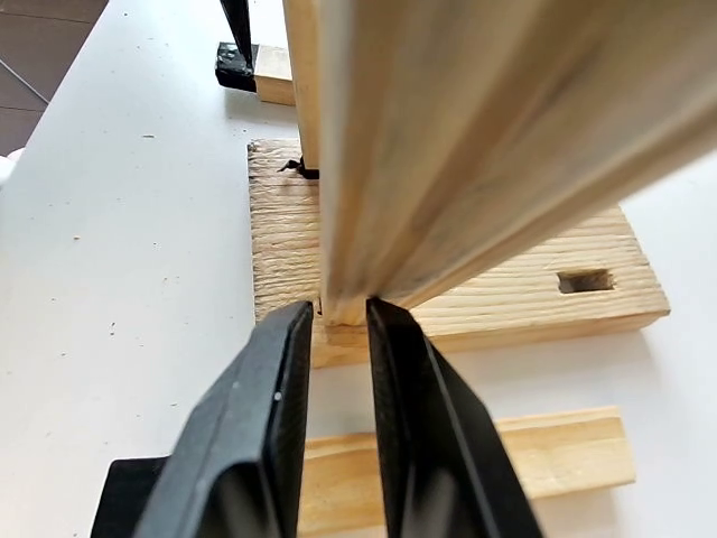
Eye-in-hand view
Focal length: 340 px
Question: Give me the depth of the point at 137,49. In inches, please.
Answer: roughly 10.1 inches

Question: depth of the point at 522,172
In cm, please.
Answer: roughly 5.5 centimeters

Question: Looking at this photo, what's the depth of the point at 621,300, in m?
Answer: roughly 0.173 meters

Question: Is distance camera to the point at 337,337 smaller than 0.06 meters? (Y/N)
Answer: N

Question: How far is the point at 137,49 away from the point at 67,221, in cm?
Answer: roughly 15.8 centimeters

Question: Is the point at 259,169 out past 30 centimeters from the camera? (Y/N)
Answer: N

